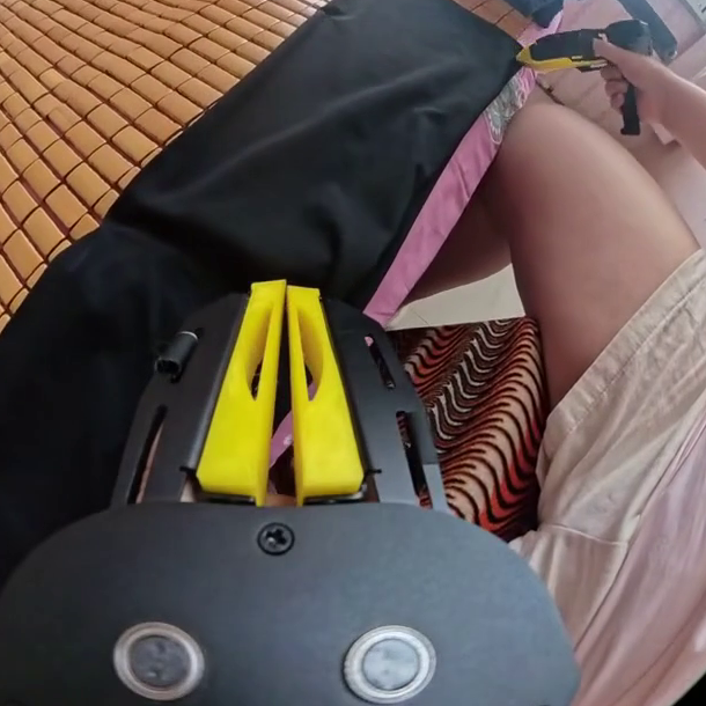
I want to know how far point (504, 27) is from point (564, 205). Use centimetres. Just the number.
39.4
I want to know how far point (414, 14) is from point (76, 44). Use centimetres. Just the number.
43.2
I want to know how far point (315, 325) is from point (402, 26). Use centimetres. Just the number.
41.0
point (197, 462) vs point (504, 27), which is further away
point (504, 27)
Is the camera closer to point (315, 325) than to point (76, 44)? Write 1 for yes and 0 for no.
1
